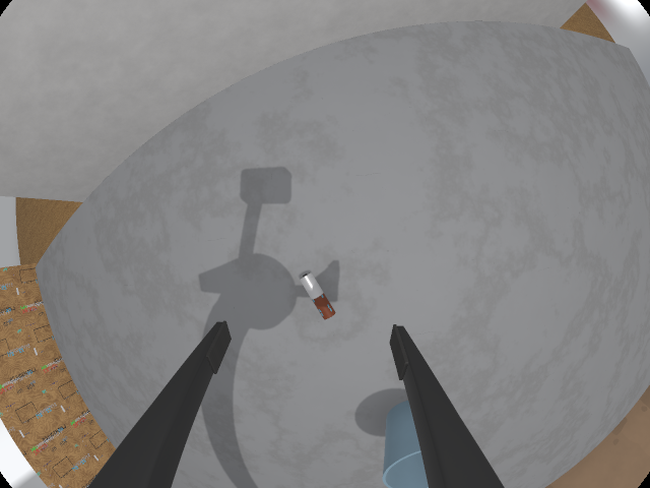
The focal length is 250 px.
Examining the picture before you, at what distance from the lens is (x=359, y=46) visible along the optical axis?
23.9 centimetres

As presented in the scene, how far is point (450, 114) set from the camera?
0.234m

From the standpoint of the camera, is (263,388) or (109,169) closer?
(263,388)

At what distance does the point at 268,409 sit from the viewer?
273mm

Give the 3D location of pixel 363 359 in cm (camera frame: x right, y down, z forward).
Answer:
(4.3, 13.1, 25.8)

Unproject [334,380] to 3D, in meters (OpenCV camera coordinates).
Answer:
(0.011, 0.162, 0.262)

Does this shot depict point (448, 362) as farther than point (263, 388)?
No

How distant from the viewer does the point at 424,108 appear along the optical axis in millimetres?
237

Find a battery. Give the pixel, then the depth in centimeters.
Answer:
[317, 296], 24.4 centimeters

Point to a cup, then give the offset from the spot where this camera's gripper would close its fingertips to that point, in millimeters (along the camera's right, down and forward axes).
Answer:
(401,448), offset (83, 150, 47)

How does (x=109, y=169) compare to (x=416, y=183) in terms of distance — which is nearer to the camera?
(x=416, y=183)

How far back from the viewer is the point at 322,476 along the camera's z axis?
27.4 cm

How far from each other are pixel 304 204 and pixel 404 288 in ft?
0.452

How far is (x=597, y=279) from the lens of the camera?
0.216m

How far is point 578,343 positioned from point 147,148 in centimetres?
73.1

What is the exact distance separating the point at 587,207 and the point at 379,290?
35.3cm

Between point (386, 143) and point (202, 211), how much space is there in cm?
22.3

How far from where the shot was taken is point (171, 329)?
28.2 centimetres

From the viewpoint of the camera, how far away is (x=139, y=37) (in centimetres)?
23.7
